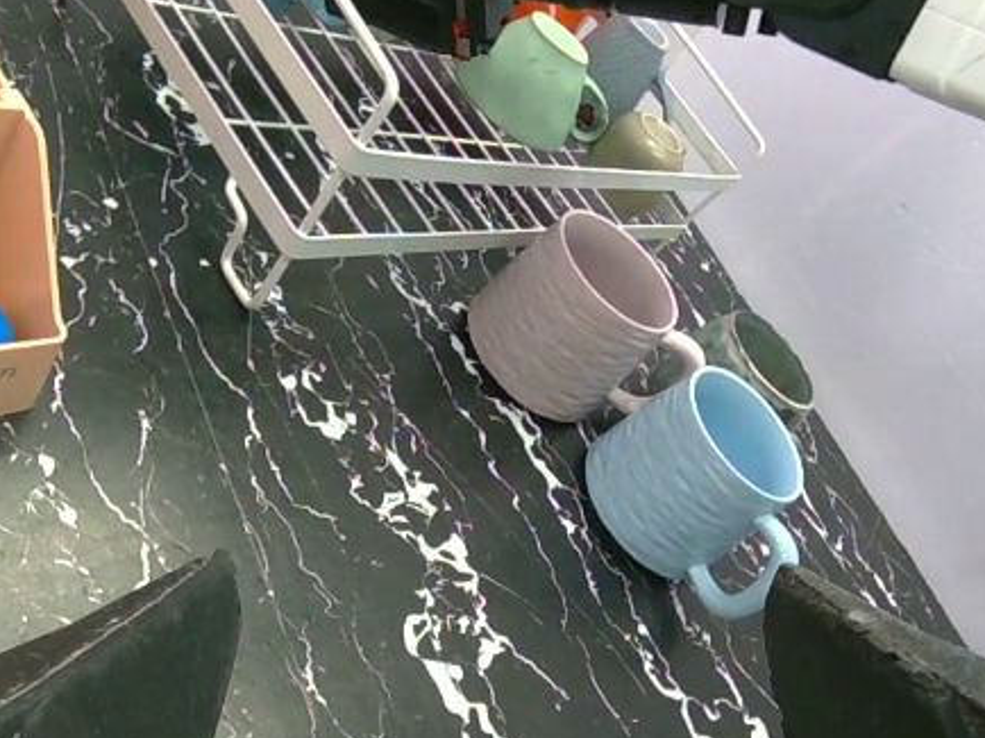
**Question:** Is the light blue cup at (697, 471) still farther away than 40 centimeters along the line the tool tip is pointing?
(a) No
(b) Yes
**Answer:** a

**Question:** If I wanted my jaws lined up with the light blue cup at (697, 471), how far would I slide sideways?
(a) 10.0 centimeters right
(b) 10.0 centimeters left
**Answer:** a

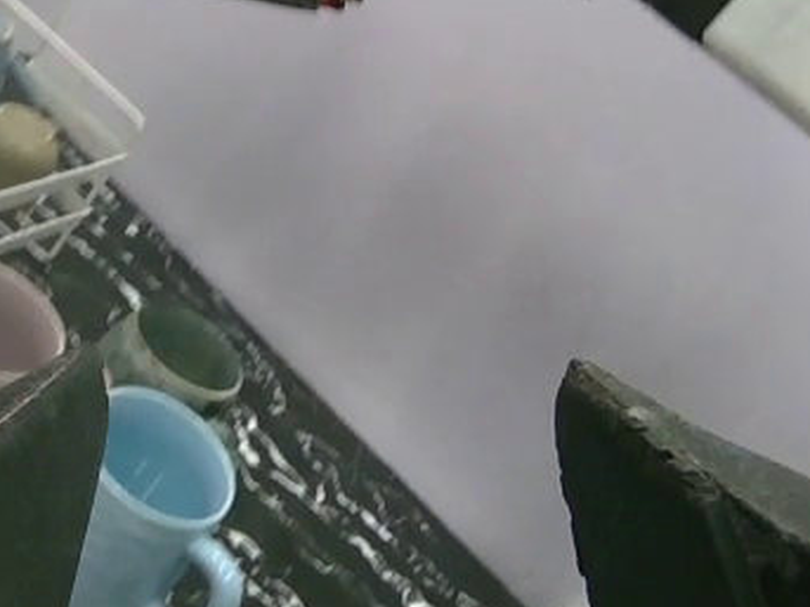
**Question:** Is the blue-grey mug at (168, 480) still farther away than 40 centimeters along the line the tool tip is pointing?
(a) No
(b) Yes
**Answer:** a

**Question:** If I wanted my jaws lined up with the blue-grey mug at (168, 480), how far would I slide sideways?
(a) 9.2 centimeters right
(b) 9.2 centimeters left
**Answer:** b

